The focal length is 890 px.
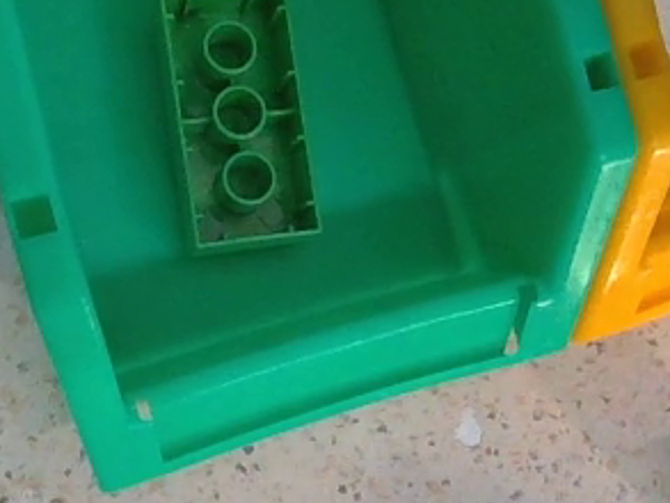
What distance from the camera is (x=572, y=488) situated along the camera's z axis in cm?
25.6

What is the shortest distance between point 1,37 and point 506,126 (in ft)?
0.363

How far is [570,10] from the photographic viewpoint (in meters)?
0.183

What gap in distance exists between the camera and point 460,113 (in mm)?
227

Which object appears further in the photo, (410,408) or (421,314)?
(410,408)

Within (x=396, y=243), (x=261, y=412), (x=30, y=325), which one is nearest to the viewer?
(x=261, y=412)

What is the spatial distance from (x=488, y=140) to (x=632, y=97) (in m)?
0.041

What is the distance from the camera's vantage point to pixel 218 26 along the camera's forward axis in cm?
22.0

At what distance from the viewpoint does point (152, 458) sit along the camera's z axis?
0.624 feet

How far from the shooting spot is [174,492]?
0.741ft

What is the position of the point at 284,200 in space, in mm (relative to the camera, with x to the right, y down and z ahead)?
(-13, -12, 225)

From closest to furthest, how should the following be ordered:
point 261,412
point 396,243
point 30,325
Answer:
point 261,412 → point 30,325 → point 396,243

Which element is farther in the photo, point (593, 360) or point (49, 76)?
point (593, 360)

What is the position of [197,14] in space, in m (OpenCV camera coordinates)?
(-0.034, -0.058, 0.227)

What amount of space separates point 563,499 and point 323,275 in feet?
0.315

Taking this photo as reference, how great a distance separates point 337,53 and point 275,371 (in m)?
0.097

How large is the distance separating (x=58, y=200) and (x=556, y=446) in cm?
16.6

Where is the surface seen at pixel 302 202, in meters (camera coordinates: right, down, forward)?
(-0.008, -0.012, 0.222)

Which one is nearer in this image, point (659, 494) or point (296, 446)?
point (296, 446)

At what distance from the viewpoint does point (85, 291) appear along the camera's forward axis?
0.152 m

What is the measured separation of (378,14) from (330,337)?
0.100 m

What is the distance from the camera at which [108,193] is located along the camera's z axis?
0.227 metres

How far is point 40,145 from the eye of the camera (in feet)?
0.498
